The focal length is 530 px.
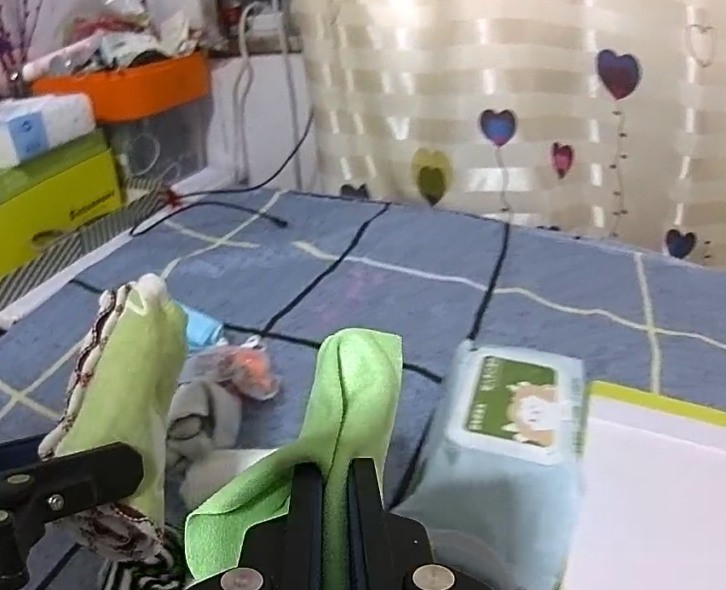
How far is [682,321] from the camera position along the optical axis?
18.27 inches

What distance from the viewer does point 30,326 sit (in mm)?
466

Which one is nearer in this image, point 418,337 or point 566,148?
point 418,337

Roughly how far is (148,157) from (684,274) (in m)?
0.782

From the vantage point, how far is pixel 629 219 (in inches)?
25.90

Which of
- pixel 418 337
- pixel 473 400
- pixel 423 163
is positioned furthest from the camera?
pixel 423 163

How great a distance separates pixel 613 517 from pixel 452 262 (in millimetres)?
327

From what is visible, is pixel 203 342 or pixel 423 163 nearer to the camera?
pixel 203 342

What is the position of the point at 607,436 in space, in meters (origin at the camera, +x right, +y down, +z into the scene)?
(0.176, 0.098, 0.337)

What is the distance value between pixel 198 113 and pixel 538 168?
1.870ft

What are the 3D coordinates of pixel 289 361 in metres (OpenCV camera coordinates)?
(-0.059, 0.053, 0.415)

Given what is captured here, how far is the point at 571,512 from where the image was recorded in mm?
229

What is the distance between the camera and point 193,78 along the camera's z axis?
30.08 inches

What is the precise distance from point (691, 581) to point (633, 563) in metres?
0.043

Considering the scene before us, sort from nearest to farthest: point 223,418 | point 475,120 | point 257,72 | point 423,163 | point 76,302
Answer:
point 223,418, point 76,302, point 475,120, point 423,163, point 257,72

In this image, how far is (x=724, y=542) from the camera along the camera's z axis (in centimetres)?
25.3

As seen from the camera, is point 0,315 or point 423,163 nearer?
point 0,315

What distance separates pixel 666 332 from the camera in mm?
449

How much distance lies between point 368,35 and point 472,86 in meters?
0.155

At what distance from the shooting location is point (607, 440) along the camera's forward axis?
33.4 centimetres

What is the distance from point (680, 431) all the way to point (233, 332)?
377 mm

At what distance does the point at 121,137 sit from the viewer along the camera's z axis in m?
0.720

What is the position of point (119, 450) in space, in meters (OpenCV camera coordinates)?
(-0.080, 0.050, 0.154)
